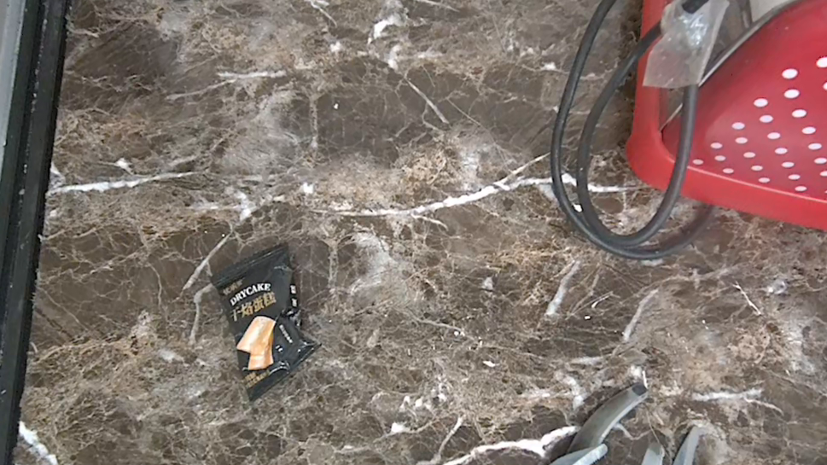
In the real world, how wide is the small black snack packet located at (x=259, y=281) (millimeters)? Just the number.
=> 41
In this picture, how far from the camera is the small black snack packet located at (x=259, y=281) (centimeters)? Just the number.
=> 35.7
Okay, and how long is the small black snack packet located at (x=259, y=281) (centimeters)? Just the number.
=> 7.7
